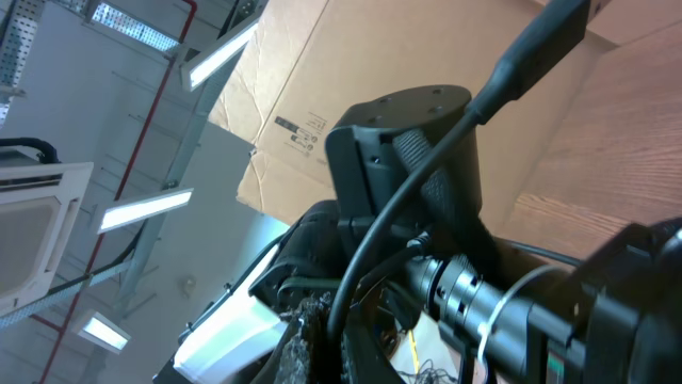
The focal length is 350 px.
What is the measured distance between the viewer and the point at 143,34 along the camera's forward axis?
274.9 centimetres

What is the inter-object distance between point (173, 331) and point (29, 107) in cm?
299.5

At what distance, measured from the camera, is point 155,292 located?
440.4cm

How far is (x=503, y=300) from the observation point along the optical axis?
0.142m

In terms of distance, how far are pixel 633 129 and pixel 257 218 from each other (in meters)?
3.896

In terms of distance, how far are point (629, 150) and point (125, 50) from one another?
4.100 metres

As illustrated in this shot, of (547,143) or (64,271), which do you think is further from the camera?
(64,271)

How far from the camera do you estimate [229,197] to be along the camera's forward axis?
13.691 ft

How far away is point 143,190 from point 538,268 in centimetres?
430.6

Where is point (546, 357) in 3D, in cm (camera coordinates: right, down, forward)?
(7.0, 5.6, 11.5)

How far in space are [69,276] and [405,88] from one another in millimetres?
4264

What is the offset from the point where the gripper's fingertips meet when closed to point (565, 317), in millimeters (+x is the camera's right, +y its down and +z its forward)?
(71, 4, 12)

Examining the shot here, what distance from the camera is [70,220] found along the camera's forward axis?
242.7 cm

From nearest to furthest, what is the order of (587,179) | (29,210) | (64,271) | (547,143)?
1. (587,179)
2. (547,143)
3. (29,210)
4. (64,271)

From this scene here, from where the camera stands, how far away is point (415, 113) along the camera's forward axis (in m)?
0.151

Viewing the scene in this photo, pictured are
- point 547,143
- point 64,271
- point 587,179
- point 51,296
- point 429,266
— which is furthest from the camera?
point 64,271

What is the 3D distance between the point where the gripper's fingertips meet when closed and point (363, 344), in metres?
0.029

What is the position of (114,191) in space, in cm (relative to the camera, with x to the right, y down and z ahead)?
(-245.5, 0.8, 376.8)

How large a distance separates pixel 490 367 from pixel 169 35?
3.475 metres

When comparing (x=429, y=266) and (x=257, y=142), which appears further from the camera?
(x=257, y=142)

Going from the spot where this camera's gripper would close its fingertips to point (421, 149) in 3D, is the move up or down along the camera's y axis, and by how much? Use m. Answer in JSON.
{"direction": "up", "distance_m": 0.051}

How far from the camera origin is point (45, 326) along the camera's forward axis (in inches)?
157.61

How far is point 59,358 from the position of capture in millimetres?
4162

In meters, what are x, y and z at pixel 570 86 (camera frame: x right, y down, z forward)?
(0.591, -0.264, 0.872)

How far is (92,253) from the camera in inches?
145.83

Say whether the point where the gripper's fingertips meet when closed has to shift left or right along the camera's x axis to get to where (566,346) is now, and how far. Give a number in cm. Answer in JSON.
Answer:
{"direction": "right", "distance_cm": 6.9}

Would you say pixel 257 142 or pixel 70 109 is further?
pixel 70 109
